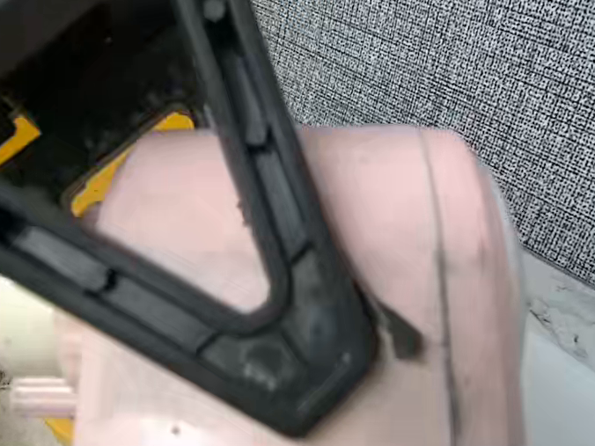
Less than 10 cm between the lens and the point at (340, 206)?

yes

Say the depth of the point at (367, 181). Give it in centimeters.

8.1

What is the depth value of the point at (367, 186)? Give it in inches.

3.2

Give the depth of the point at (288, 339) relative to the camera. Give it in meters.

0.070

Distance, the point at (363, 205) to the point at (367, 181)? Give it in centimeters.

0.3

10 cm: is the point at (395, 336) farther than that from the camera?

no

